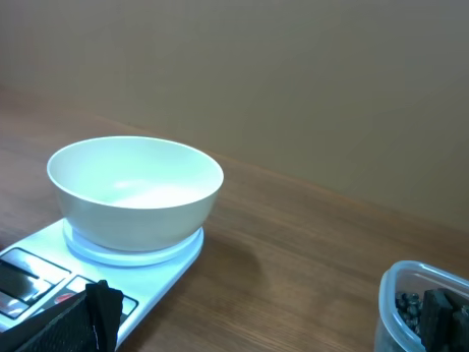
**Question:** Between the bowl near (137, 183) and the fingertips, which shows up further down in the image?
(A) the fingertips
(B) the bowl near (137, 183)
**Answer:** A

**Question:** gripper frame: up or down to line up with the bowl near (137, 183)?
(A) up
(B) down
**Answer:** B

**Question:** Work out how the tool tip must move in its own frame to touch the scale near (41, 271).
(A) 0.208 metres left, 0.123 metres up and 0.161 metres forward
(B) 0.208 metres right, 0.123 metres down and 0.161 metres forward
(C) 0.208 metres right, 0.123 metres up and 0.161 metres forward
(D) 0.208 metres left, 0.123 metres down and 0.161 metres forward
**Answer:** D

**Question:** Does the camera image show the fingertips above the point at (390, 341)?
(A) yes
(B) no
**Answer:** A

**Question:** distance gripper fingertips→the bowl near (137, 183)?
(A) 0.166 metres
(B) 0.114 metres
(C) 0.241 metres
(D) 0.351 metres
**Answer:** D

